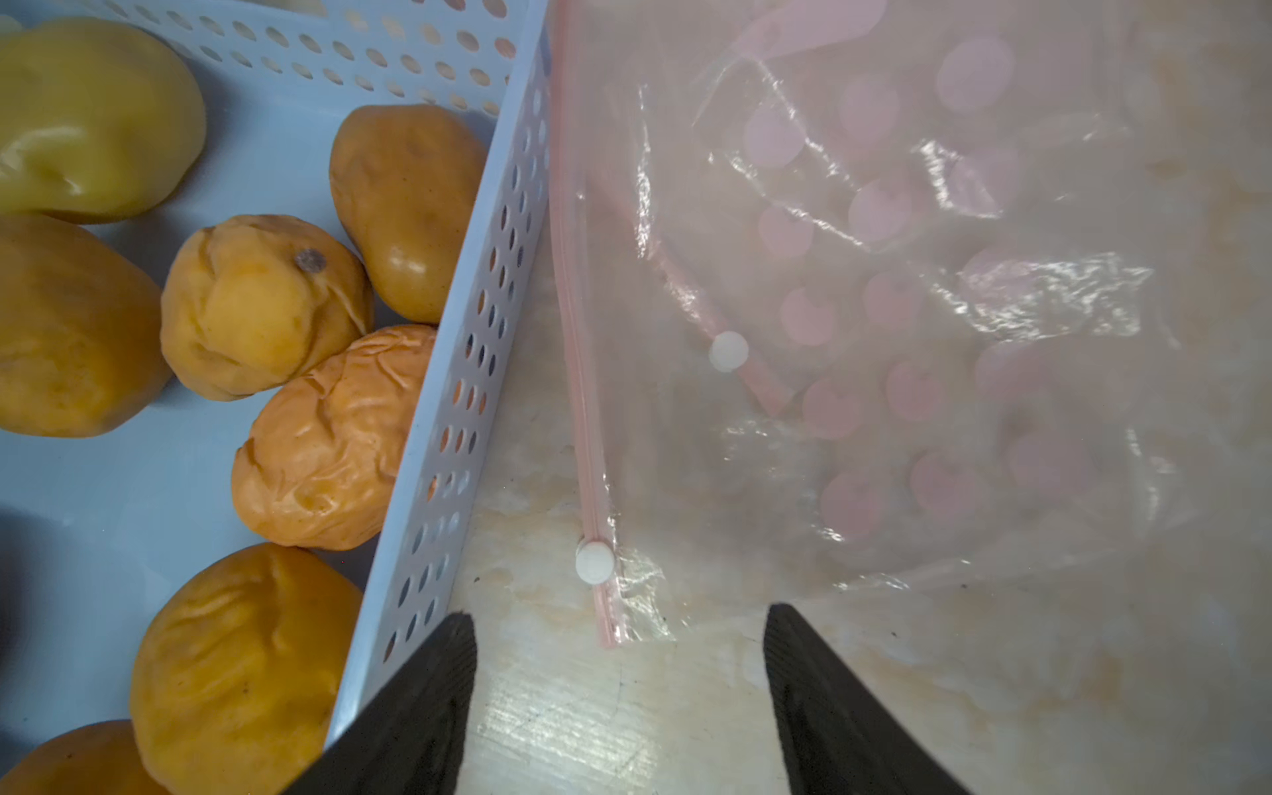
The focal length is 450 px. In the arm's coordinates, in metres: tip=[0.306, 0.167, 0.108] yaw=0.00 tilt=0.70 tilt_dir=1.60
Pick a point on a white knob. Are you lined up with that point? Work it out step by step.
White knob: pixel (595, 560)
Where the gripper would land if it went straight down: (628, 569)
Error right in the image ≈ -0.014 m
Error up in the image ≈ 0.004 m
Image right, in the arm's axes = (cos(yaw), sin(yaw)) = (cos(0.00), sin(0.00)) = (1.000, 0.000)
Image up, in the arm's axes = (-sin(yaw), cos(yaw)) = (0.000, 1.000)
Move = error right × image right + error up × image up = -0.014 × (1.000, 0.000) + 0.004 × (0.000, 1.000) = (-0.014, 0.004) m
Target = tip + move = (0.306, 0.167) + (-0.014, 0.004) = (0.292, 0.171) m
Length of the move = √((-0.014)² + 0.004²) = 0.015 m
Lined up (within 0.02 m)? 0.015 < 0.02, so yes
